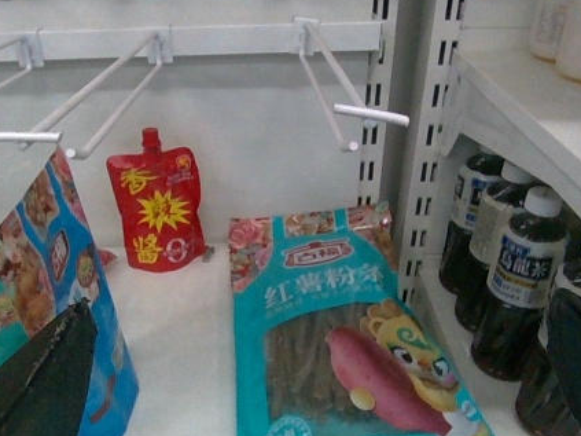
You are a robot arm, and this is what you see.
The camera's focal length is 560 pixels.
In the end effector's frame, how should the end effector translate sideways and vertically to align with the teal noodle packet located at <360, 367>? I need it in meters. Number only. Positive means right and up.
[0.072, -0.282]

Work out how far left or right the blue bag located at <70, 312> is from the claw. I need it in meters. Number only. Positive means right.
-0.041

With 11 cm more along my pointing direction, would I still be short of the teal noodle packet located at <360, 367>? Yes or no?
Yes

